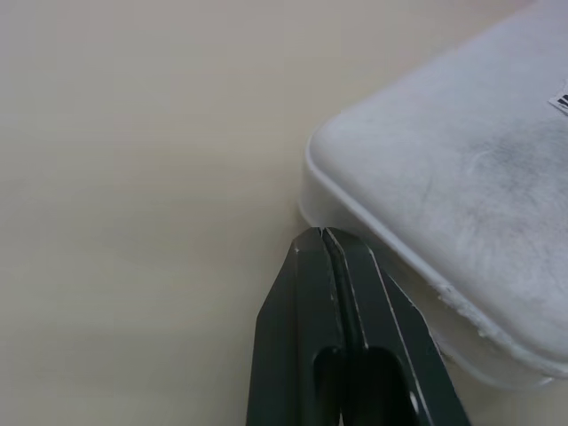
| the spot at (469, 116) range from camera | 10.1 cm. |
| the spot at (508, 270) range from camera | 7.1 cm. |
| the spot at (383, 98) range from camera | 10.2 cm. |
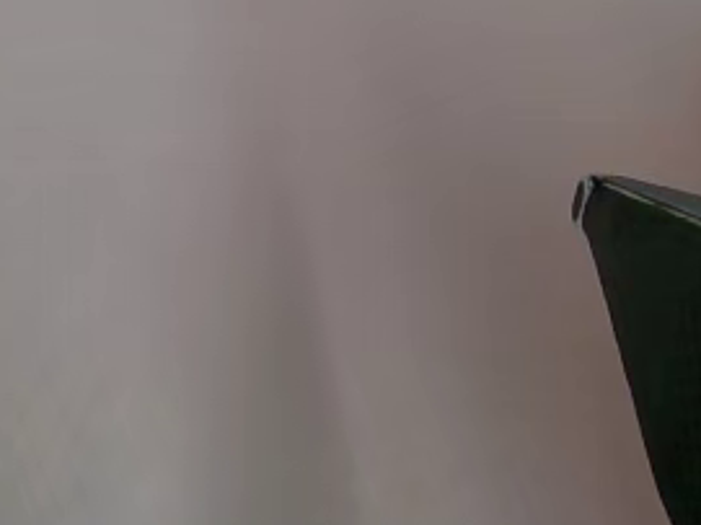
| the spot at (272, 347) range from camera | 14.1 cm. |
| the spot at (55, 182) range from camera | 13.9 cm. |
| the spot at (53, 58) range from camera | 14.8 cm. |
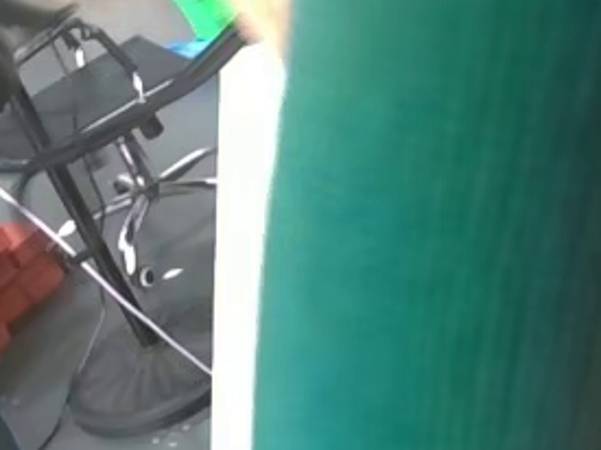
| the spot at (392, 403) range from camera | 6.0 cm. |
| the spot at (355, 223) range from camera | 6.1 cm. |
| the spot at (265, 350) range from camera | 6.5 cm. |
